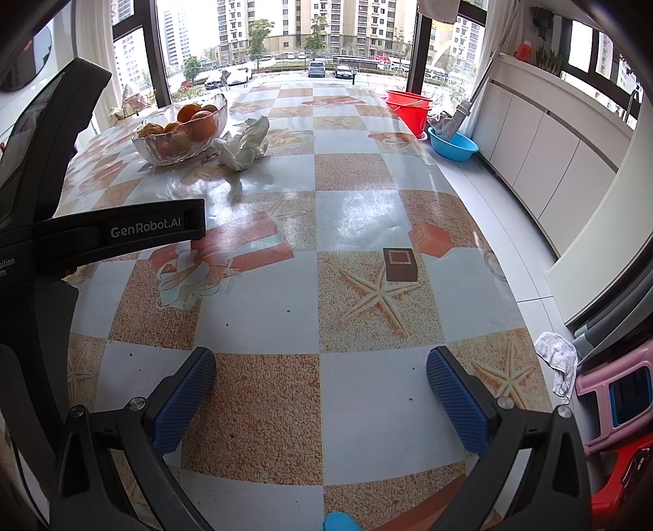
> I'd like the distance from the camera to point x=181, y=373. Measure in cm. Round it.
8 centimetres.
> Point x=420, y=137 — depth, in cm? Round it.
About 135 centimetres from the camera.
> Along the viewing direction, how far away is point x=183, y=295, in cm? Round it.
13 centimetres, roughly.
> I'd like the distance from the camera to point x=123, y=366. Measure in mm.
Around 104 millimetres.
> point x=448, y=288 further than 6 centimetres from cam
Yes.
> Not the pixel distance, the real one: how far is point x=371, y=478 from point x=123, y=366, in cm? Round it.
It comes to 14 centimetres.
